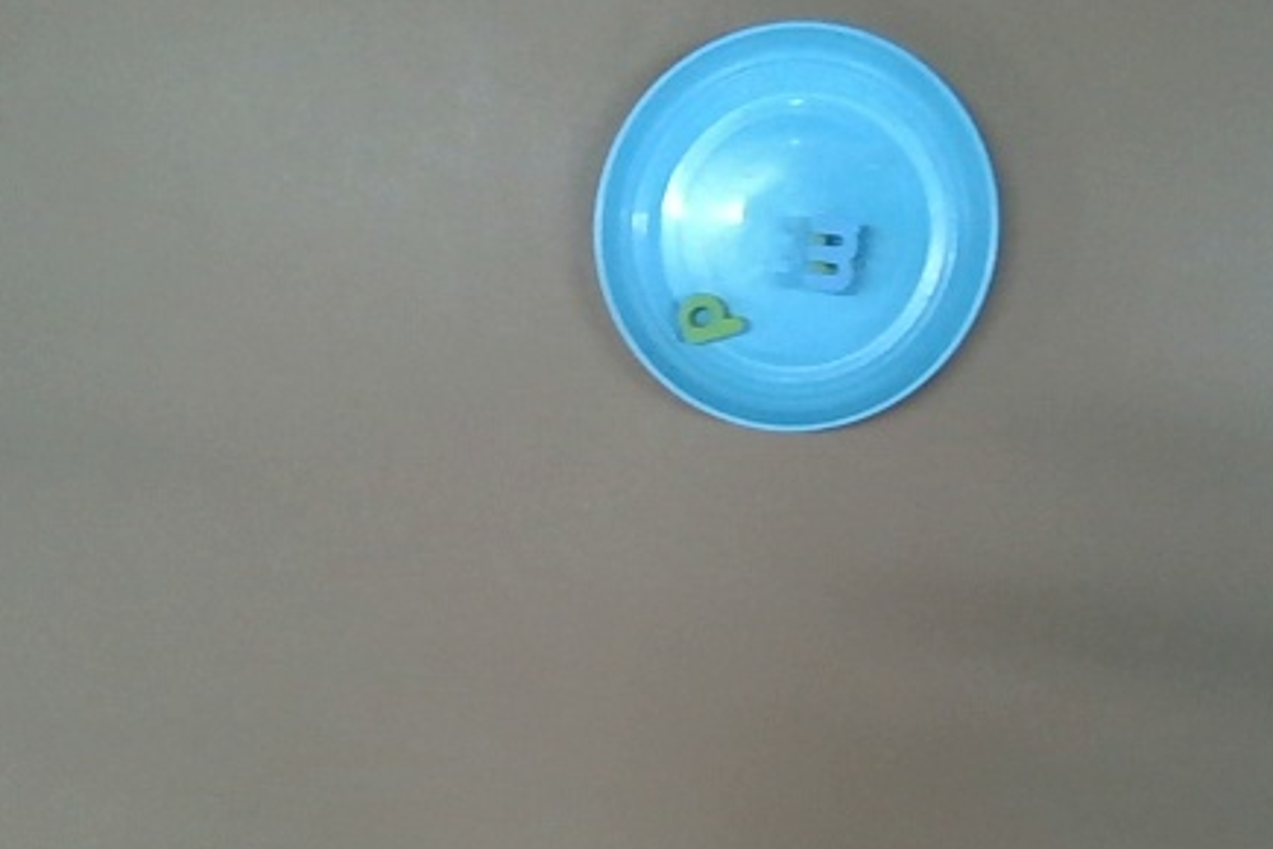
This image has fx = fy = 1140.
Give me the width of the blue plate, please. 0.200 meters
Work out how far the small green letter is from the camera's viewpoint. 0.594 meters
